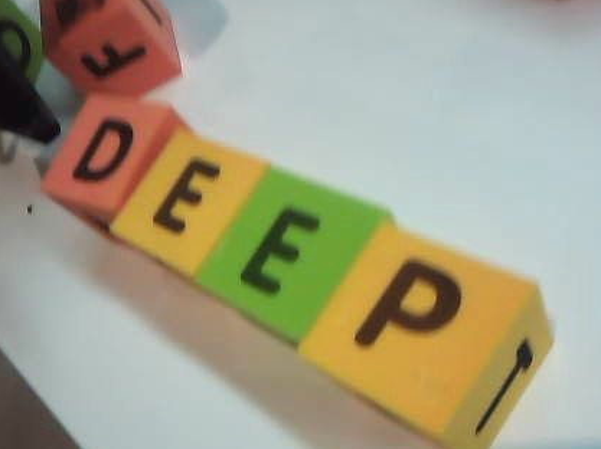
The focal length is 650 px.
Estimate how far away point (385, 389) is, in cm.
18.0
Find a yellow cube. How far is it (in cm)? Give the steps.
Pixel: (438, 336)
Edges: (347, 274), (524, 389)
Span in pixels = sqrt((524 - 347)^2 + (389 - 274)^2) = 211 px
Real span: about 6.3 cm
Depth = focal length * real span / span in pixels = 650 * 6.3 / 211 = 19.4 cm
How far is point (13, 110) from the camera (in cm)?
30.6
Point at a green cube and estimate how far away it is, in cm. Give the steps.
Pixel: (287, 251)
Edges: (245, 313), (330, 189)
Span in pixels = sqrt((330 - 245)^2 + (313 - 189)^2) = 150 px
Real span: about 5.0 cm
Depth = focal length * real span / span in pixels = 650 * 5.0 / 150 = 21.7 cm
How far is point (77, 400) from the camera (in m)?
0.30
